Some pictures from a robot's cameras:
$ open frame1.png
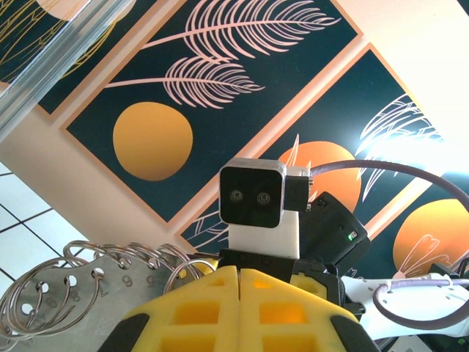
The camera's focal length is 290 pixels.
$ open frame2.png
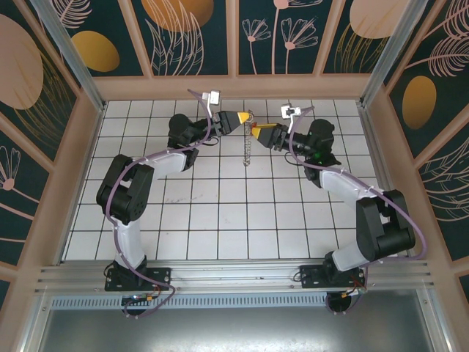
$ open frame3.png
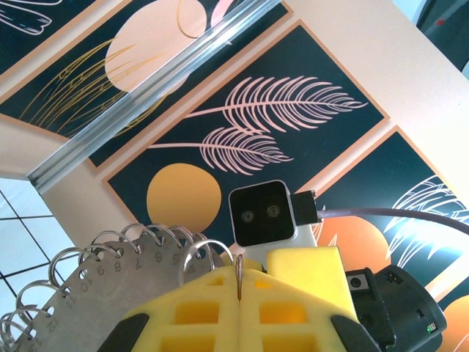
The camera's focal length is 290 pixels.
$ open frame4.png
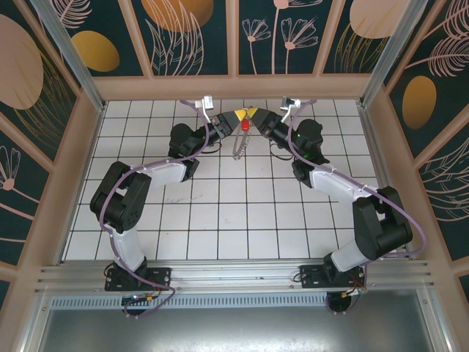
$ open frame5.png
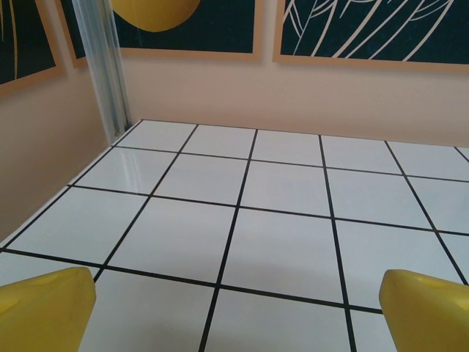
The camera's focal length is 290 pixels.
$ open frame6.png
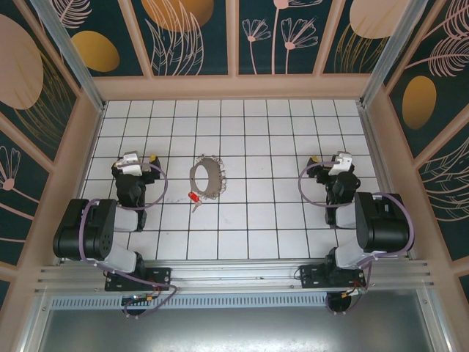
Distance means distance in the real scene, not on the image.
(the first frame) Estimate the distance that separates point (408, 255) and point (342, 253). 608 millimeters
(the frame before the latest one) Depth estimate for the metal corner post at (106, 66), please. 461 millimeters
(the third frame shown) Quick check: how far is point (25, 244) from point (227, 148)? 437 millimeters
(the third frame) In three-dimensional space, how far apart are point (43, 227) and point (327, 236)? 598 millimeters
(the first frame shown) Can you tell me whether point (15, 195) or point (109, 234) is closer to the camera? Point (15, 195)
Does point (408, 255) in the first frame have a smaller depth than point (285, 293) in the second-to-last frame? No
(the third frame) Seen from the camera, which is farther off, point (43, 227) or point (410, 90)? Point (410, 90)
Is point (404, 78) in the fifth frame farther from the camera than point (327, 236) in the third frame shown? No
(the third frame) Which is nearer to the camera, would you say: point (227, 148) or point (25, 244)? Point (25, 244)
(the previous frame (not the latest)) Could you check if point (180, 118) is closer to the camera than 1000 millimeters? Yes
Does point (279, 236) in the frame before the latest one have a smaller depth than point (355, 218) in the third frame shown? Yes
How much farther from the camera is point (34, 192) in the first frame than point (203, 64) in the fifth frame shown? 135 millimeters
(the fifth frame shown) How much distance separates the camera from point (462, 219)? 300 millimeters
